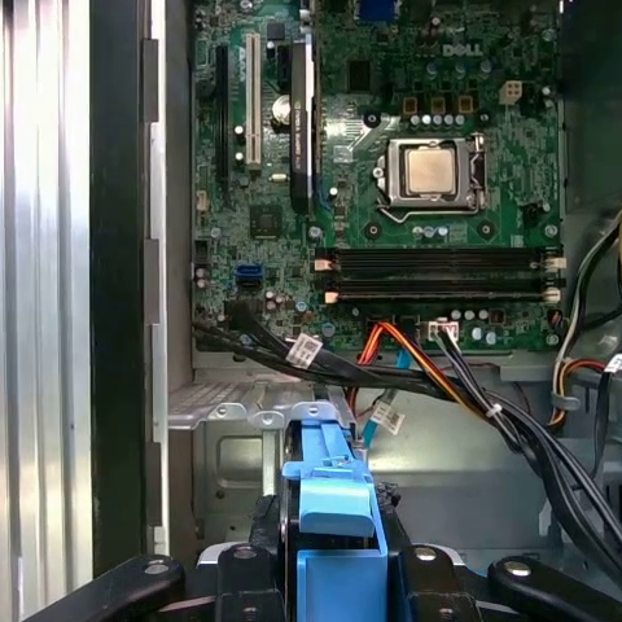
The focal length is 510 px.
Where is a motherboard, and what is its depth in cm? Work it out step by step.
Pixel: (376, 136)
Endpoints: (196, 176), (559, 176)
Size in the image = 559 - 196 = 363 px
Real size ≈ 24.4 cm
Distance = focal length × real size / size in the image = 510 × 24.4 / 363 = 34.3 cm
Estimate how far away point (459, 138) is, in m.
0.340
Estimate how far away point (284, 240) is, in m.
0.344
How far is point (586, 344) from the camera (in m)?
0.347
